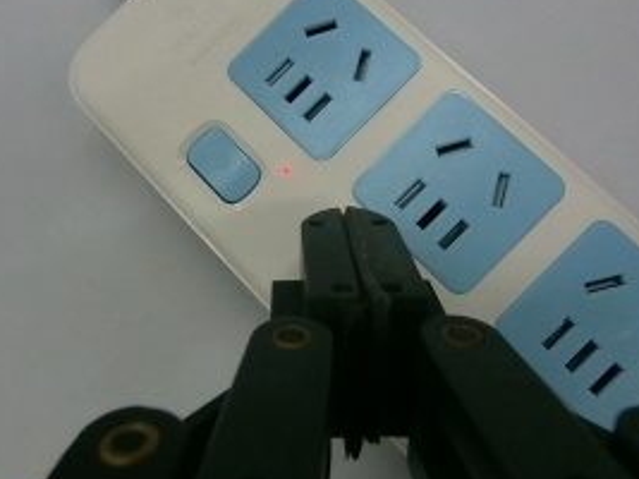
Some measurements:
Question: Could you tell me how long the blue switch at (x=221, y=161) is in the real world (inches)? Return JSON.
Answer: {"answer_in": 0.7}

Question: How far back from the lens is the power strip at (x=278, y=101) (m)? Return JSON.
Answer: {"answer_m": 0.122}

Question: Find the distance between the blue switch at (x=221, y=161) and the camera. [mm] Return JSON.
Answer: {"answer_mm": 122}

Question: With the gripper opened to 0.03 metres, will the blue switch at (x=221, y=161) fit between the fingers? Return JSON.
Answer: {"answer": true}

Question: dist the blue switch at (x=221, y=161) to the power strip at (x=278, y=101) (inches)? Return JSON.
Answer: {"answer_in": 0.8}

